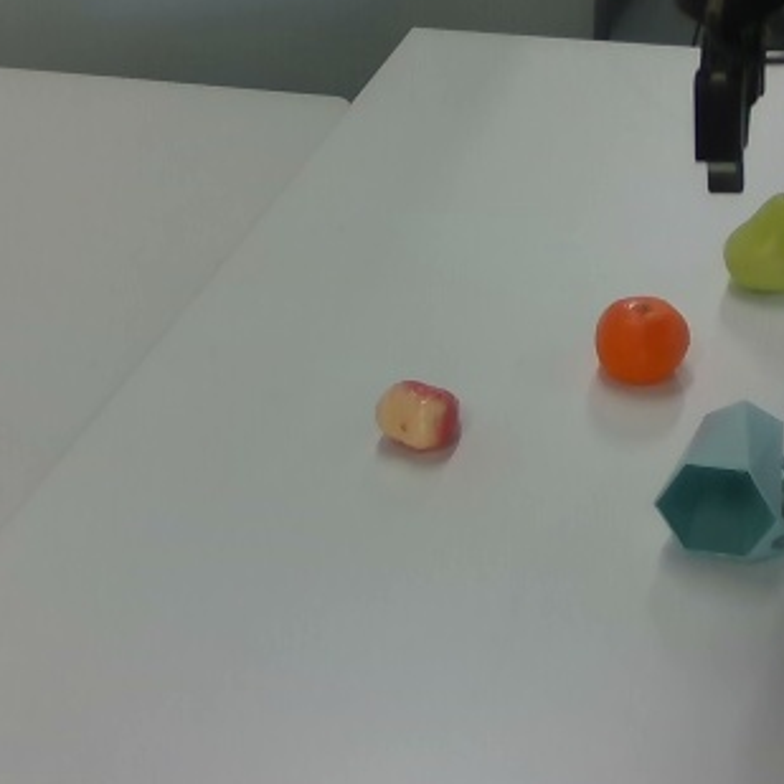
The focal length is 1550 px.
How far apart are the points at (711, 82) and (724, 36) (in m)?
0.031
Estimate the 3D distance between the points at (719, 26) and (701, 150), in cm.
7.2
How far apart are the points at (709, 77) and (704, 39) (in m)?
0.050
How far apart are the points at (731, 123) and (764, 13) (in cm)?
6.3
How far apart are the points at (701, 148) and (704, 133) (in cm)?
1.1
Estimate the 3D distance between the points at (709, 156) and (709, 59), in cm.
5.6
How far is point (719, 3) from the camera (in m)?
0.878
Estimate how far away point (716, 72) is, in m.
0.887
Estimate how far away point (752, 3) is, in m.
0.876
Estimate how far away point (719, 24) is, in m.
0.888
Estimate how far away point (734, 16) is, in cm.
88.2
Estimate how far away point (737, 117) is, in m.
0.895
